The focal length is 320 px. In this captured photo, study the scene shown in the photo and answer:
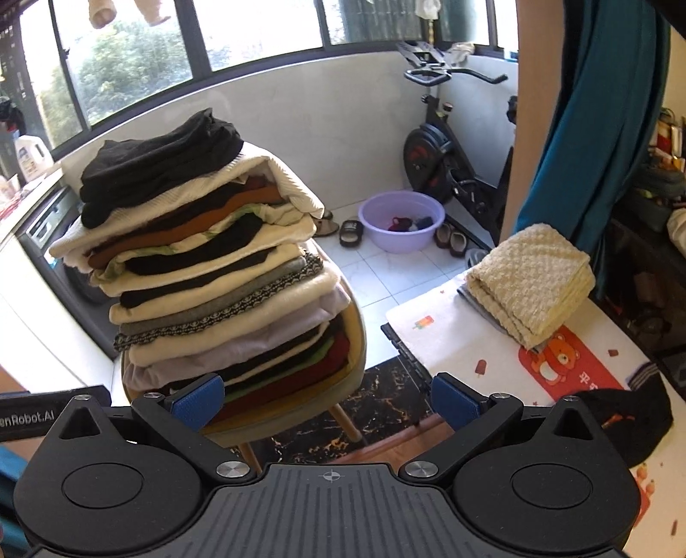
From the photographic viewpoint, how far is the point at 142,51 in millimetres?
1130

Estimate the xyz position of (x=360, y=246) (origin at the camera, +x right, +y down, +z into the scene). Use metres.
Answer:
(0.194, -0.292, 1.746)

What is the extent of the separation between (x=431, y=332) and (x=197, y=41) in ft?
5.87

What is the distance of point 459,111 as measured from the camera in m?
1.54

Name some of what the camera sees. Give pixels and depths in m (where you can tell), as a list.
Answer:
- folded cream waffle-knit towel (532, 283): 0.599 m
- crumpled black garment (626, 425)
- white printed folding table (455, 339): 0.597 m

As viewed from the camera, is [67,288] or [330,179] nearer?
[67,288]

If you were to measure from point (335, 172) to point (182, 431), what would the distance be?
202.0 cm

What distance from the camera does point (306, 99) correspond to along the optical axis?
5.080ft

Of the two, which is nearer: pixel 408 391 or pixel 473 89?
pixel 408 391

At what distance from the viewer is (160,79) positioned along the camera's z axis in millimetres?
1282

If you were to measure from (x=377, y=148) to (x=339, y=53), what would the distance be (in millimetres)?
675

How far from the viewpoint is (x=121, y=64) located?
1130 mm

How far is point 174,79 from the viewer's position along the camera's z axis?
1311 mm

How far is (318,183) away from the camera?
1920 mm

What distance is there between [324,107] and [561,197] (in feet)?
4.66

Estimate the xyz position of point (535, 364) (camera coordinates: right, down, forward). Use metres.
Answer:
(0.410, 0.126, 0.521)

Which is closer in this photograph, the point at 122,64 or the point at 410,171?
the point at 122,64

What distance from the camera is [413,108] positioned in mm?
1753
